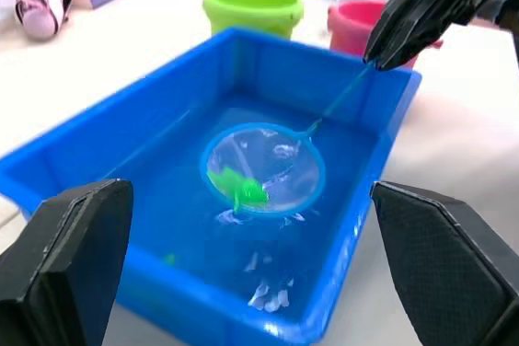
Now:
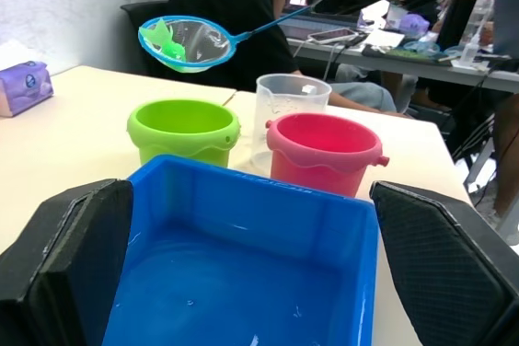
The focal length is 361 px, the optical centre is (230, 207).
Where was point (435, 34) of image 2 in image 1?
out of view
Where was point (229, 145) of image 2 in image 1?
[293, 22]
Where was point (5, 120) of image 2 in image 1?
[87, 11]
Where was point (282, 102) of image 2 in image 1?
out of view
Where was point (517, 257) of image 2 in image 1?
on the gripper
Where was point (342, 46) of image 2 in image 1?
out of view
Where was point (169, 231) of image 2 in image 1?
[233, 100]
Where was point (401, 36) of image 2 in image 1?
out of view
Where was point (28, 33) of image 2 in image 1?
out of view
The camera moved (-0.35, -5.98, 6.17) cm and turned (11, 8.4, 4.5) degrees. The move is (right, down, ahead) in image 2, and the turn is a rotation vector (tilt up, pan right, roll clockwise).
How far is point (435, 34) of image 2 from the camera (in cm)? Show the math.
Same point in image 1: out of view, so can't triangulate
Depth ≈ 130.8 cm
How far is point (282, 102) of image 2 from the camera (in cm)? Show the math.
Same point in image 1: out of view, so can't triangulate
Depth ≈ 43.5 cm
